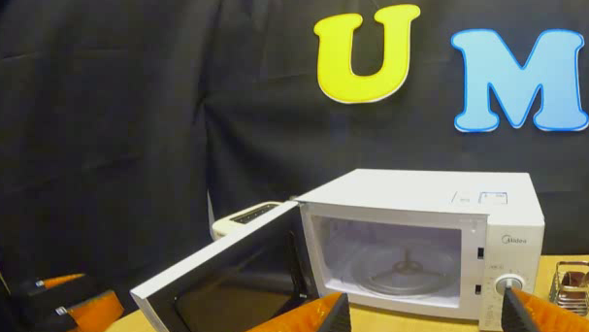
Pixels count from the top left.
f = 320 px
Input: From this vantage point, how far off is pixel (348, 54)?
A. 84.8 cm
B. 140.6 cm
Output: A.
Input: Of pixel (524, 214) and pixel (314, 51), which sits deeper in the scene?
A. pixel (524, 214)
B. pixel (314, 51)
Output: B.
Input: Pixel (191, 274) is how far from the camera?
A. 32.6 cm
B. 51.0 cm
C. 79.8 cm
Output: A.
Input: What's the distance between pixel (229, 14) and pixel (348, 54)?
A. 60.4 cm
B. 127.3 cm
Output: A.
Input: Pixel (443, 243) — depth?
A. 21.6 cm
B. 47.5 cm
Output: B.
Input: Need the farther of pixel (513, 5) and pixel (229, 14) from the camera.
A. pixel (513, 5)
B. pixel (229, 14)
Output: B.
